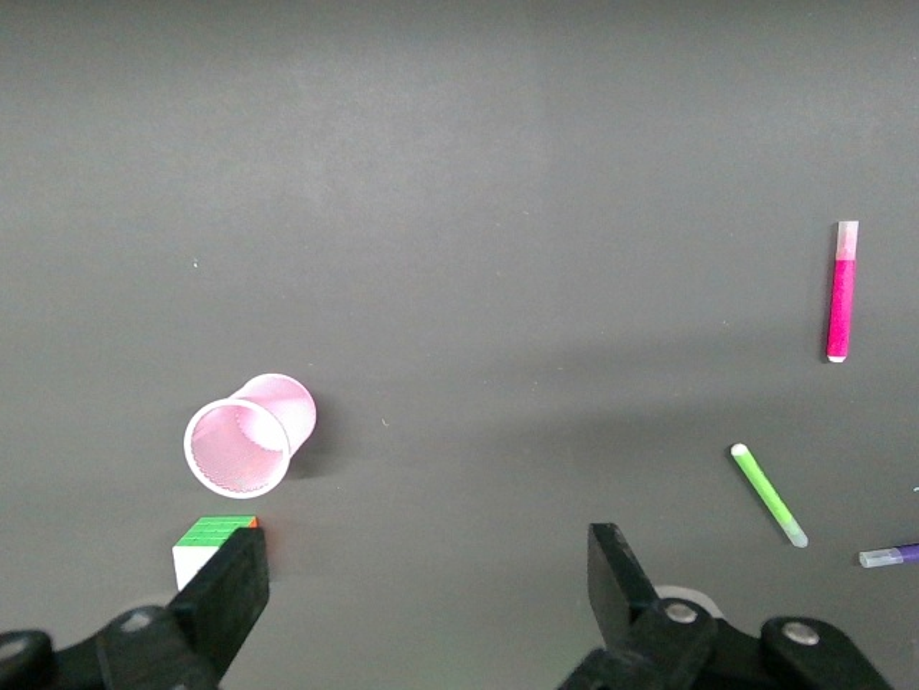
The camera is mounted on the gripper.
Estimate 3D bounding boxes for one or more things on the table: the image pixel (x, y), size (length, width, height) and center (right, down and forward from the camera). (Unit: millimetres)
1. pink plastic cup: [241, 444], [93, 88, 94], [-188, 80, 521] mm

